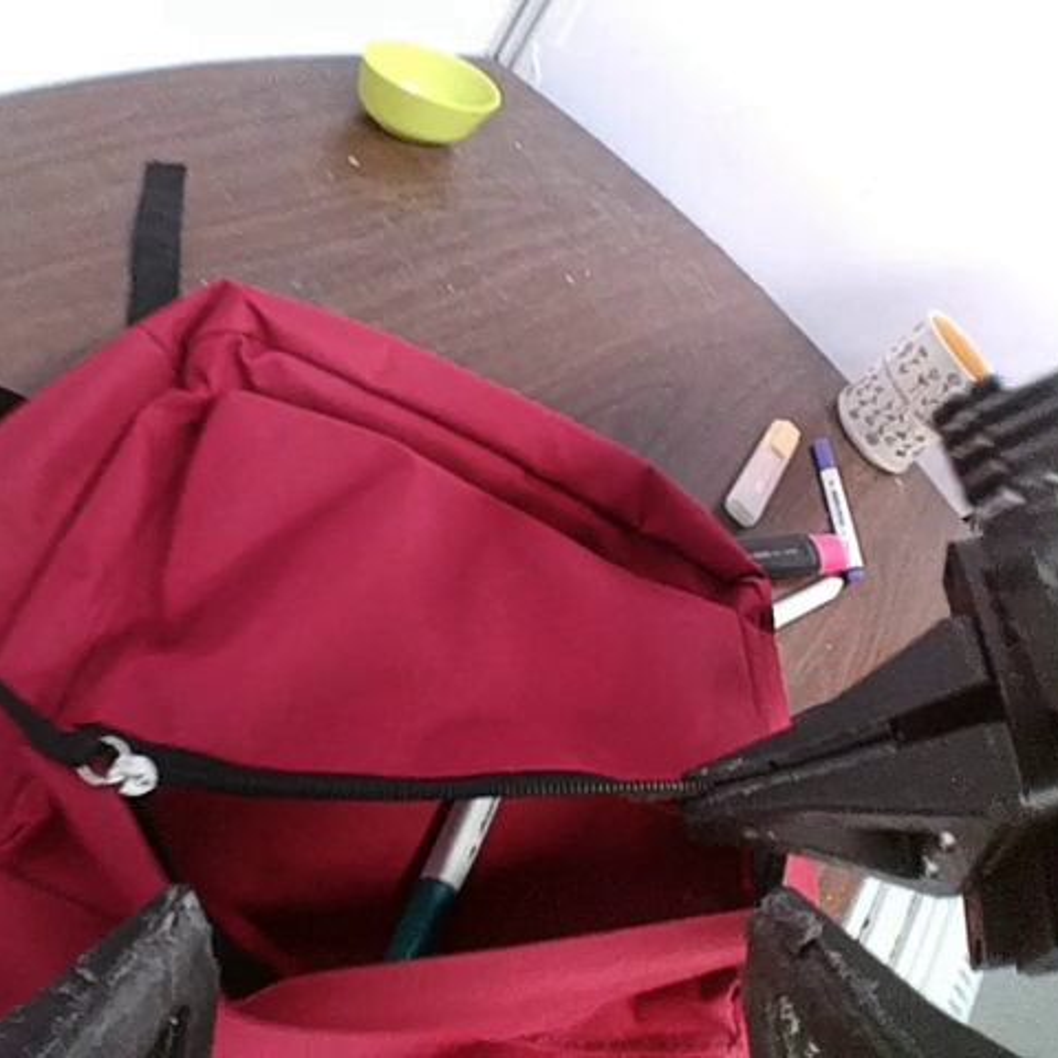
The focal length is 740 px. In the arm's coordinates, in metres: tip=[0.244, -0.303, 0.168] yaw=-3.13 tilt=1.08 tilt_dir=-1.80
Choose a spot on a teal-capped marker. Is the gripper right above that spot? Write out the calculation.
Teal-capped marker: at (446, 869)
Spot straight below the gripper: (310, 963)
Error right in the image: about 0.036 m
Error up in the image: about 0.031 m
Image right, in the arm's axes = (cos(yaw), sin(yaw)) = (cos(-3.13), sin(-3.13)) = (-1.000, -0.012)
Image up, in the arm's axes = (-sin(yaw), cos(yaw)) = (0.012, -1.000)
Move = error right * image right + error up * image up = 0.036 * (-1.000, -0.012) + 0.031 * (0.012, -1.000) = (-0.036, -0.031) m
New position = tip + move = (0.244, -0.303) + (-0.036, -0.031) = (0.208, -0.334) m
Distance to move = sqrt((-0.036)^2 + (-0.031)^2) = 0.048 m
Lined up (within 0.02 m)? 0.048 >= 0.02, so no
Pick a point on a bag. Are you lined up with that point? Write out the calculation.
Bag: at (274, 552)
Spot straight below the gripper: (310, 963)
Error right in the image: about -0.027 m
Error up in the image: about 0.120 m
Image right, in the arm's axes = (cos(yaw), sin(yaw)) = (cos(-3.13), sin(-3.13)) = (-1.000, -0.012)
Image up, in the arm's axes = (-sin(yaw), cos(yaw)) = (0.012, -1.000)
Move = error right * image right + error up * image up = -0.027 * (-1.000, -0.012) + 0.120 * (0.012, -1.000) = (0.028, -0.120) m
New position = tip + move = (0.244, -0.303) + (0.028, -0.120) = (0.272, -0.423) m
Distance to move = sqrt(0.028^2 + (-0.120)^2) = 0.123 m
Lined up (within 0.02 m)? 0.123 >= 0.02, so no
